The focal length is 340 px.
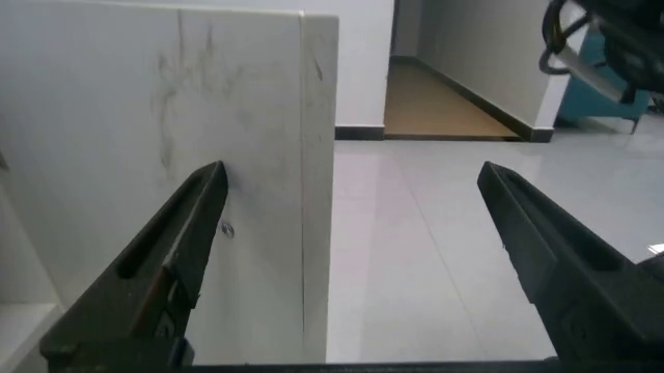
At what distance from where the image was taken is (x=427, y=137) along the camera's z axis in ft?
5.803

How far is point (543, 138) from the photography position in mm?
1778

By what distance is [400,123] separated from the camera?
73.20 inches

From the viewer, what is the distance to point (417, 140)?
179.0 centimetres

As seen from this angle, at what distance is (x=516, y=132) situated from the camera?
74.89 inches

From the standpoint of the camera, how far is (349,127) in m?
1.652

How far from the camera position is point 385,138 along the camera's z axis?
1.768m

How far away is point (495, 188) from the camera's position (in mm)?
105

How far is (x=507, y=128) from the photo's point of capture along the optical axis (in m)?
1.958
